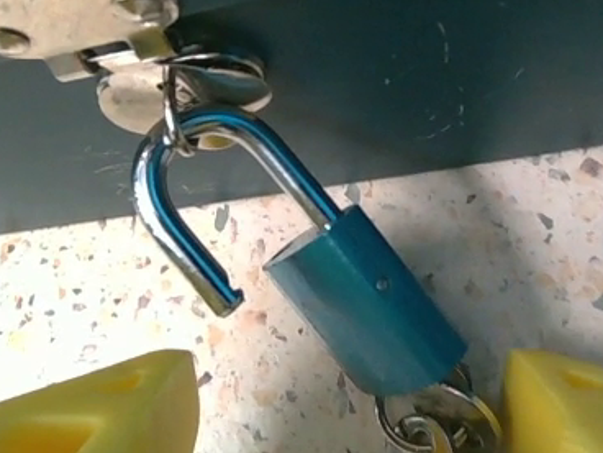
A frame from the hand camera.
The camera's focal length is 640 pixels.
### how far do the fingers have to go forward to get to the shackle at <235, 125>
6 mm

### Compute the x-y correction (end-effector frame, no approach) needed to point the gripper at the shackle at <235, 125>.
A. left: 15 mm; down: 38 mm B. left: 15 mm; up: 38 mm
B

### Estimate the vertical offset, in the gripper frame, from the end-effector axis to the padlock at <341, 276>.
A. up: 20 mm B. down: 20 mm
A

